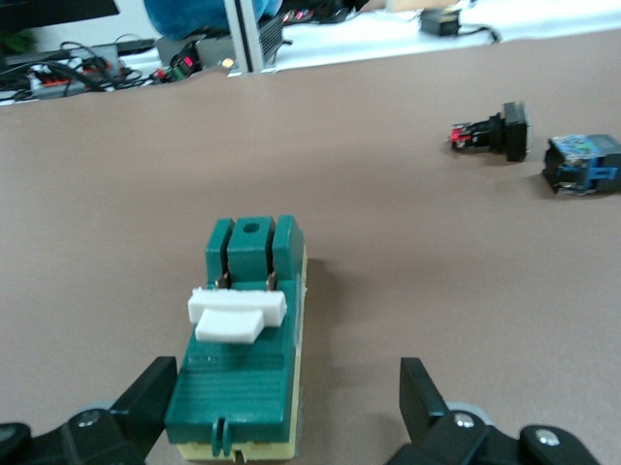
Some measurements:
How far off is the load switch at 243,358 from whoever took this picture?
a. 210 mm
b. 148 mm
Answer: b.
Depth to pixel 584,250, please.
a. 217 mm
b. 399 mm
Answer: a.
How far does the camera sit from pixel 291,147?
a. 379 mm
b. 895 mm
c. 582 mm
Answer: a.
